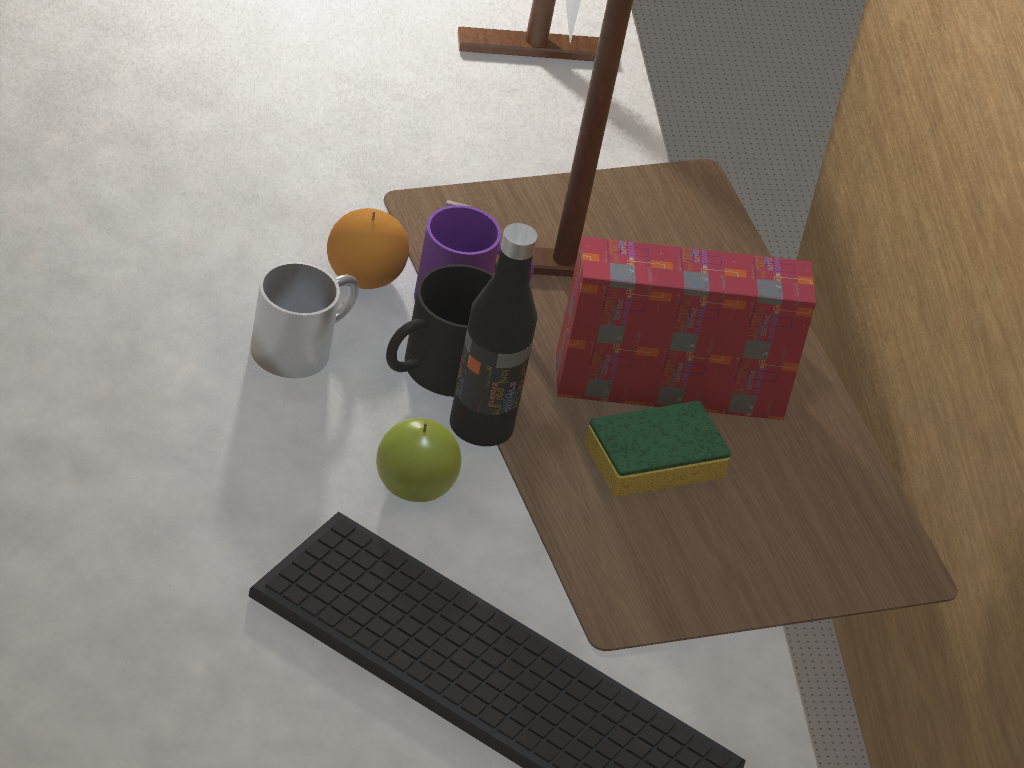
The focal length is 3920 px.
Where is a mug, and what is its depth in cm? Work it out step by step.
Location: (298, 318)
Edges: (283, 376), (315, 265)
Apparent span = √((315 − 283)² + (376 − 265)²) = 116 px
Physical span ≈ 10.6 cm
Distance = focal length × physical span ÷ apparent span = 3920 × 10.6 ÷ 116 = 358.2 cm
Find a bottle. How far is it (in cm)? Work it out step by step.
Location: (497, 346)
Edges: (467, 328), (532, 341)
Apparent span = √((532 − 467)² + (341 − 328)²) = 66 px
Physical span ≈ 5.9 cm
Distance = focal length × physical span ÷ apparent span = 3920 × 5.9 ÷ 66 = 350.4 cm
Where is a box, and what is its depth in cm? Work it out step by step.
Location: (684, 327)
Edges: (564, 315), (804, 342)
Apparent span = √((804 − 564)² + (342 − 315)²) = 242 px
Physical span ≈ 22.3 cm
Distance = focal length × physical span ÷ apparent span = 3920 × 22.3 ÷ 242 = 361.2 cm
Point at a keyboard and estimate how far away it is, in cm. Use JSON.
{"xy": [472, 659], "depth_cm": 336.0}
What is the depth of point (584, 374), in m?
3.625
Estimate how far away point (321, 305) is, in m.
3.632
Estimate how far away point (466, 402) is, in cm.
355.4
